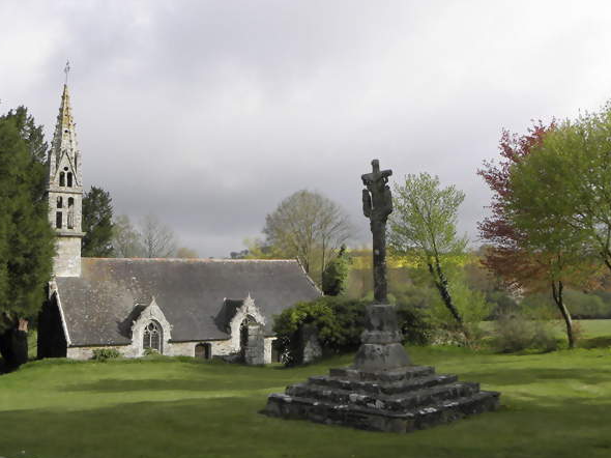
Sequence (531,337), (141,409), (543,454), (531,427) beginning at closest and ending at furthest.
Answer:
(543,454) → (531,427) → (141,409) → (531,337)

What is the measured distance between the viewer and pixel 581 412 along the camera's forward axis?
503 inches

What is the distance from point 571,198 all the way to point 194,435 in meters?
18.3

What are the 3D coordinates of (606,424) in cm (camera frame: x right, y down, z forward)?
(601, 390, 1142)

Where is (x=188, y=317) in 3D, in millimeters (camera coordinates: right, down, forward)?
(-6996, 5323, 34329)

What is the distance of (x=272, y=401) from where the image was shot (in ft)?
43.3

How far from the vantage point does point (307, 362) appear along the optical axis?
96.1ft

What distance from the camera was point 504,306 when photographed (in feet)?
143

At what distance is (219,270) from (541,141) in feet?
70.1

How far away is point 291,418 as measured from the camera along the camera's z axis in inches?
501

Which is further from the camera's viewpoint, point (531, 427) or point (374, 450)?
point (531, 427)

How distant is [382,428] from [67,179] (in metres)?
30.5

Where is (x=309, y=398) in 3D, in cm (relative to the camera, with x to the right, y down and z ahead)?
(8, 384, 1293)

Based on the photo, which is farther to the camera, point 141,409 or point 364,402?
point 141,409

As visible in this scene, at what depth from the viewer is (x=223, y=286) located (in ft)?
123

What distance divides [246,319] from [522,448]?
26197mm

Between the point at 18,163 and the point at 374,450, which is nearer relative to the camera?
the point at 374,450

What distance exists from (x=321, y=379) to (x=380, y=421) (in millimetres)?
2387

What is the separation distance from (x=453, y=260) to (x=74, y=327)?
69.8 ft

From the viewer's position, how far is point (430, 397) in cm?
1218

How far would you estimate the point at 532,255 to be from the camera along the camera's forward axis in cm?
2662

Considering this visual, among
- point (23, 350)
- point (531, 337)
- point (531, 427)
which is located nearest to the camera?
point (531, 427)

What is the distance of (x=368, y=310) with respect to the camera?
1378cm
